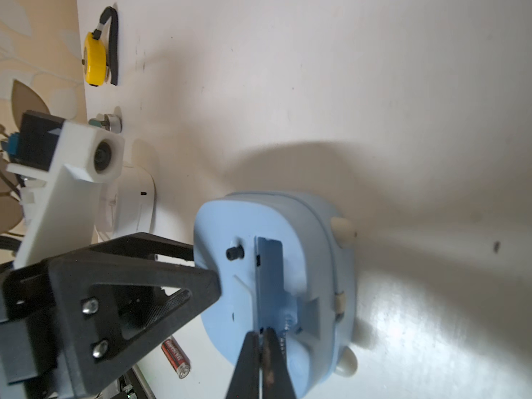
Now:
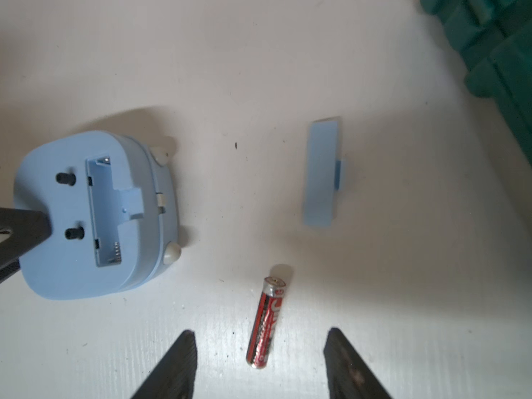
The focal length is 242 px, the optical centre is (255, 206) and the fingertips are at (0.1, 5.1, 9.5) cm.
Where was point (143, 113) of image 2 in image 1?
[324, 147]
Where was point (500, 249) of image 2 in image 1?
out of view
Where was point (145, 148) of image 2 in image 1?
[326, 227]
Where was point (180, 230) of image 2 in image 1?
[356, 324]
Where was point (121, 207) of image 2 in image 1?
[289, 311]
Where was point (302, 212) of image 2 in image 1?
out of view
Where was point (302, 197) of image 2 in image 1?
out of view
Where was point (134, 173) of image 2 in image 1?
[311, 277]
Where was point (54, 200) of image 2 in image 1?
[223, 272]
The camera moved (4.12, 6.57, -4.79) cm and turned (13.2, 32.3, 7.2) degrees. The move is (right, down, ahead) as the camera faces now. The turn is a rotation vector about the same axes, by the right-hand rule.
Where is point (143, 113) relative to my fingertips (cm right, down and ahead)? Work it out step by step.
In image 1: (324, 147)
Lens distortion: small
Without the rotation = (324, 147) rotated by (-13.2, -32.3, -7.2) degrees = (179, 206)
Shift in y = 206 − 113 = 93 px
Pixels from centre = 206 − 206 = 0 px
Depth = (focal length × move down − pixels from centre × move ahead) / shift = (242 × 6.57 − 0 × (-4.79)) / 93 = (1589.94 − 0) / 93 = 1589.94 / 93 = 17.1 cm
Right of the camera ≈ -7.9 cm
Down from the camera ≈ -6.1 cm
Offset = (right, down, depth) − fingertips = (-7.9, -6.1, 17.1) − (0.1, 5.1, 9.5) = (-8.0, -11.2, 7.6) cm
Is that point where the fingertips would close? no
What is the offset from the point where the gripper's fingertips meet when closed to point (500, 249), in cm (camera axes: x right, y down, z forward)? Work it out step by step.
In image 1: out of view, so can't triangulate
Depth ≈ 12.6 cm
Right of the camera = (x − centre x) × depth / focal length = (500 − 255) × 12.6 / 242 = 12.8 cm
Down from the camera = (y − centre y) × depth / focal length = (249 − 206) × 12.6 / 242 = 2.2 cm
Offset = (right, down, depth) − fingertips = (12.8, 2.2, 12.6) − (0.1, 5.1, 9.5) = (12.7, -2.9, 3.1) cm
Is that point where the fingertips would close? no
